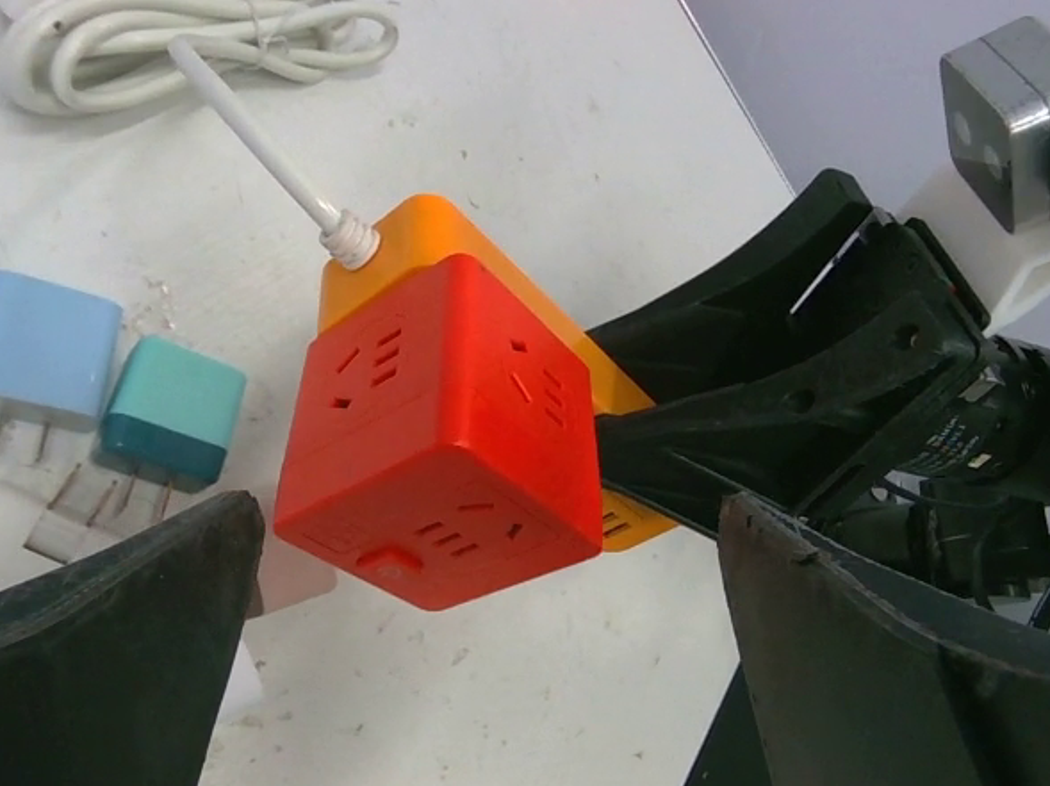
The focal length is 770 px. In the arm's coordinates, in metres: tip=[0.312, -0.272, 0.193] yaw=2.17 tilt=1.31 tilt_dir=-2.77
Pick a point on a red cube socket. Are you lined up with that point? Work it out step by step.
Red cube socket: at (441, 473)
Going straight down, the gripper lands at: (402, 530)
Error right in the image ≈ -0.003 m
Error up in the image ≈ 0.008 m
Image right, in the arm's axes = (cos(yaw), sin(yaw)) = (cos(2.17), sin(2.17)) = (-0.564, 0.826)
Image up, in the arm's axes = (-sin(yaw), cos(yaw)) = (-0.826, -0.564)
Move = error right * image right + error up * image up = -0.003 * (-0.564, 0.826) + 0.008 * (-0.826, -0.564) = (-0.005, -0.007) m
New position = tip + move = (0.312, -0.272) + (-0.005, -0.007) = (0.307, -0.279) m
Distance to move = sqrt((-0.005)^2 + (-0.007)^2) = 0.009 m
Lined up (within 0.02 m)? 0.009 < 0.02, so yes
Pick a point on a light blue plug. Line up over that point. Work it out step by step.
Light blue plug: at (36, 357)
Going straight down, the gripper lands at: (402, 530)
Error right in the image ≈ -0.067 m
Error up in the image ≈ 0.065 m
Image right, in the arm's axes = (cos(yaw), sin(yaw)) = (cos(2.17), sin(2.17)) = (-0.564, 0.826)
Image up, in the arm's axes = (-sin(yaw), cos(yaw)) = (-0.826, -0.564)
Move = error right * image right + error up * image up = -0.067 * (-0.564, 0.826) + 0.065 * (-0.826, -0.564) = (-0.016, -0.092) m
New position = tip + move = (0.312, -0.272) + (-0.016, -0.092) = (0.296, -0.364) m
Distance to move = sqrt((-0.016)^2 + (-0.092)^2) = 0.093 m
Already lined up (within 0.02 m)? 0.093 >= 0.02, so no
